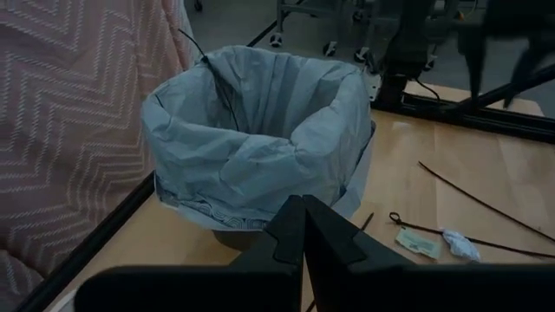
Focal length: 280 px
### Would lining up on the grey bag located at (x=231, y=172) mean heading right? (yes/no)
no

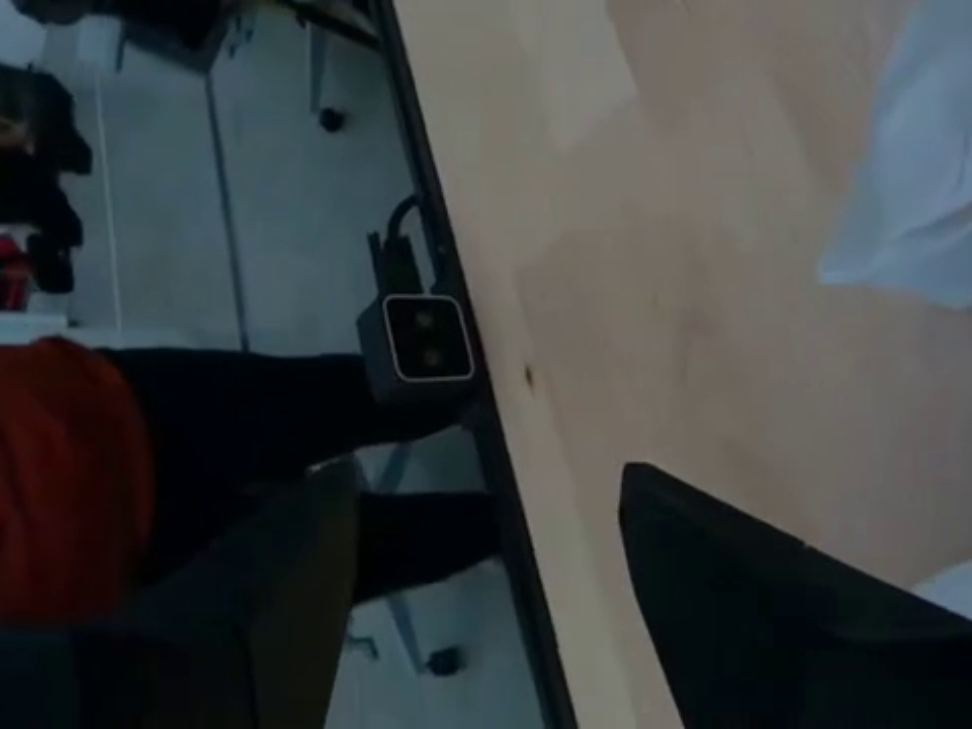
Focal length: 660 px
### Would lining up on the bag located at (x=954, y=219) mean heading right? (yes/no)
yes

